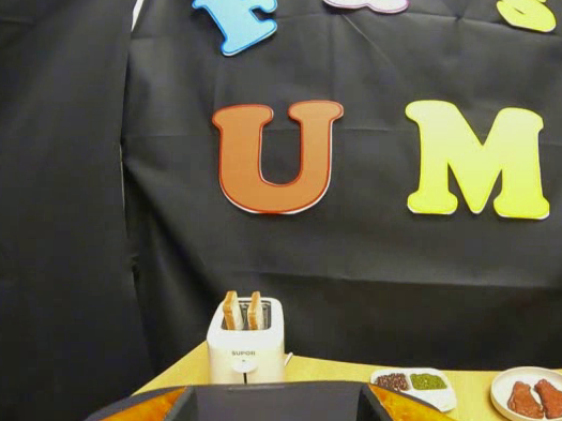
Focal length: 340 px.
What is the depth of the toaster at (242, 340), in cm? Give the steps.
Actual size ~ 11.6 cm
Edges: (207, 342), (284, 339)
Apparent size = sqrt((284 - 207)**2 + (342 - 339)**2) = 77 px
Depth = focal length * actual size / apparent size = 340 * 11.6 / 77 = 51.2 cm
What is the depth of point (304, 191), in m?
0.731
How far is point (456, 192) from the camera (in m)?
0.654
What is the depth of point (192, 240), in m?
0.804
